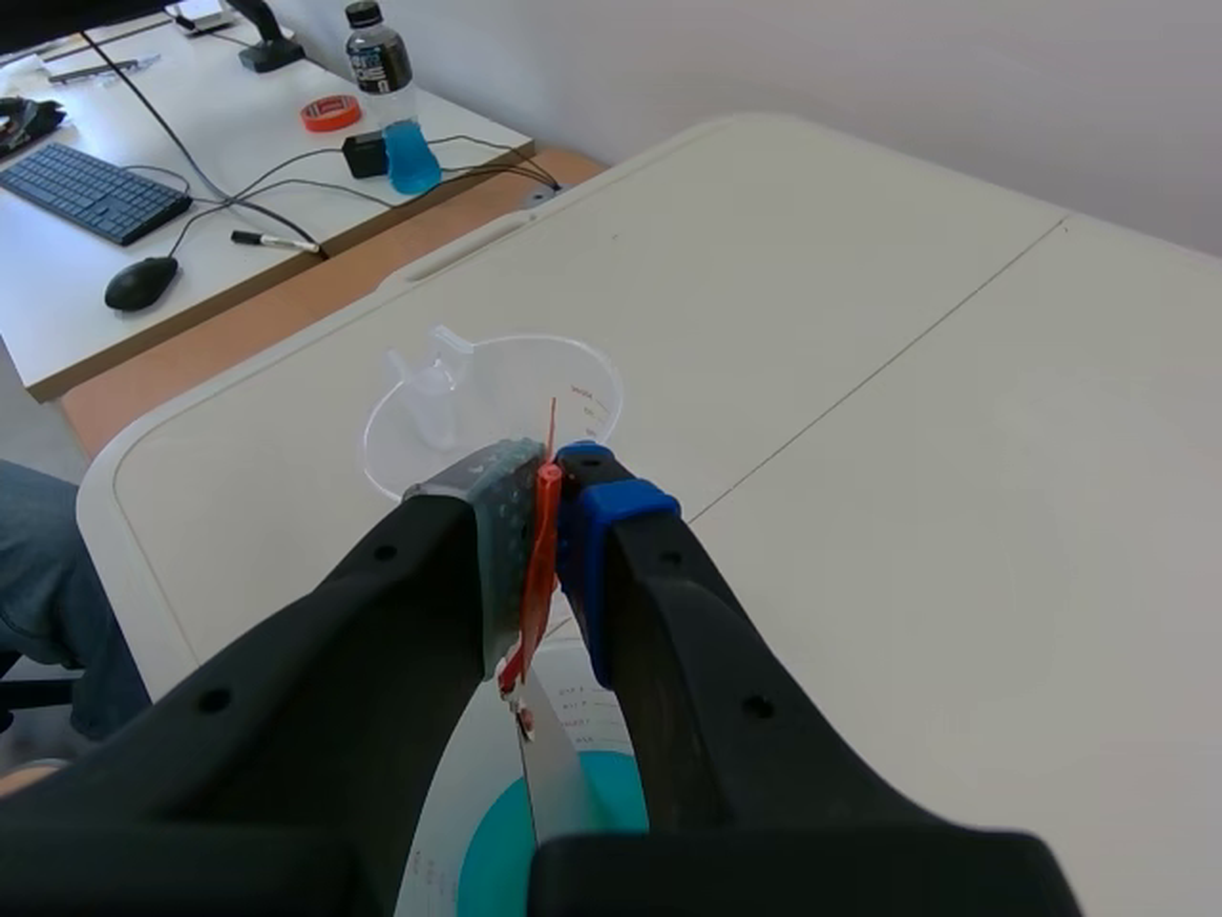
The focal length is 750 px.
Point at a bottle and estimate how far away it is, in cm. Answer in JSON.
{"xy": [375, 46], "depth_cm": 87.6}
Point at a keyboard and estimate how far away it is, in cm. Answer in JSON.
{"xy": [121, 205], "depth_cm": 105.6}
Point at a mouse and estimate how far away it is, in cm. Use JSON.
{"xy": [142, 281], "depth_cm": 89.3}
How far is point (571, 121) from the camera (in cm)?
102.9
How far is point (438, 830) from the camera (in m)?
0.26
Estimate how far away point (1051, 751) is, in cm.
25.3
